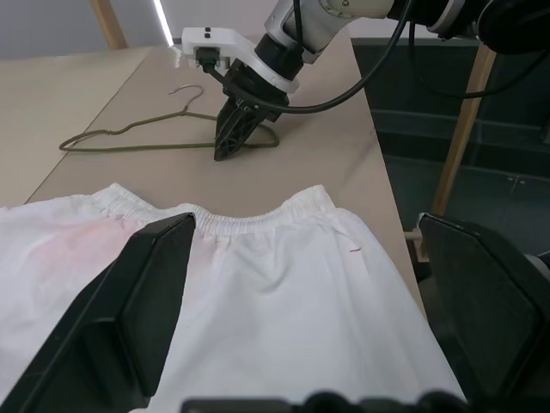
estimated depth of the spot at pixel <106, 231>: 0.305 metres
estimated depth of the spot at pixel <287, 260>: 0.264 metres
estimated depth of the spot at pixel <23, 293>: 0.270 metres
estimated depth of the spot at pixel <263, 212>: 0.320 metres
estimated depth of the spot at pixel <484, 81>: 0.639 metres
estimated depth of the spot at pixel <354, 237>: 0.267 metres
